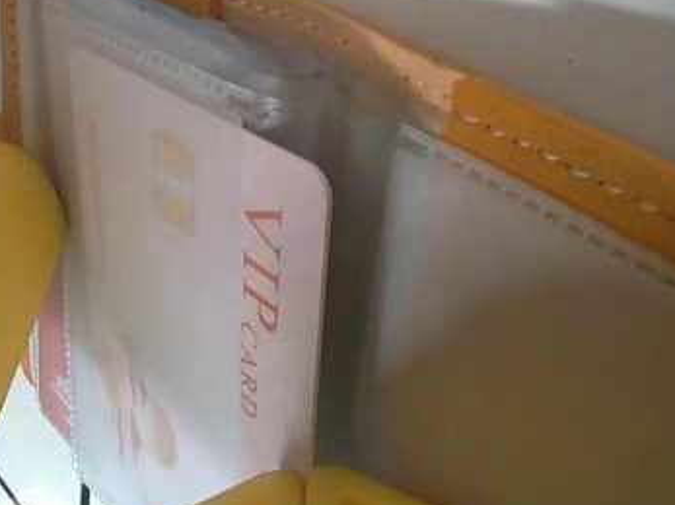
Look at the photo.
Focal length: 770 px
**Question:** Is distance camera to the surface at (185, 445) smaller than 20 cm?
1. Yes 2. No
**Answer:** 1

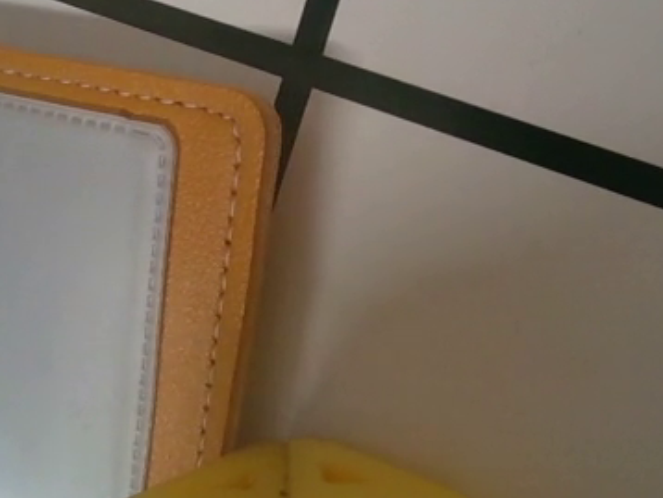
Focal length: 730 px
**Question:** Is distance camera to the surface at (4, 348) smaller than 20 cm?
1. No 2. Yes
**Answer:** 2

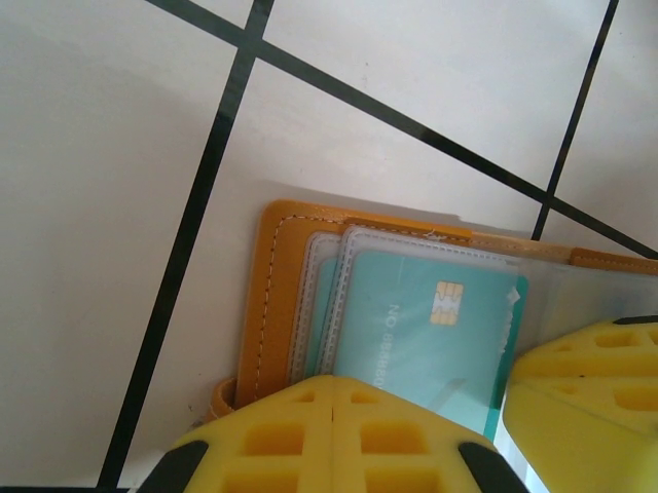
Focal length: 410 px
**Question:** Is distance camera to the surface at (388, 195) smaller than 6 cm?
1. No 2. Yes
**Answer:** 1

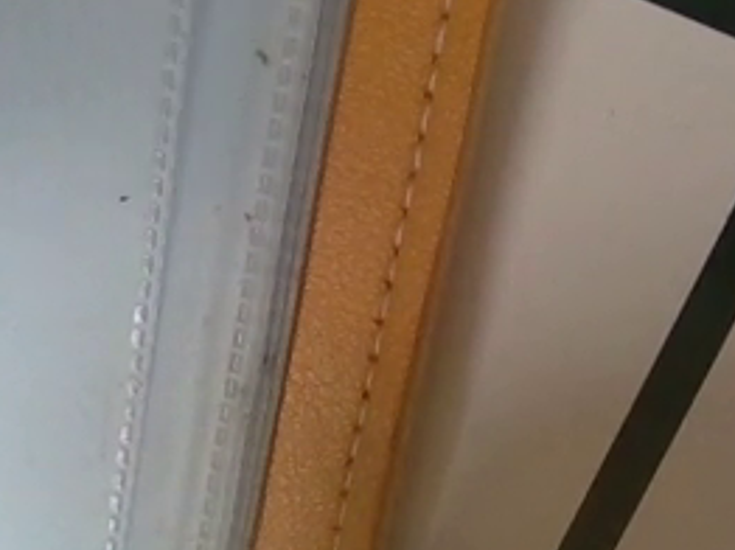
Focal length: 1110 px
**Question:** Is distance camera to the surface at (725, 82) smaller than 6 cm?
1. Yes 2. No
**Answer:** 2

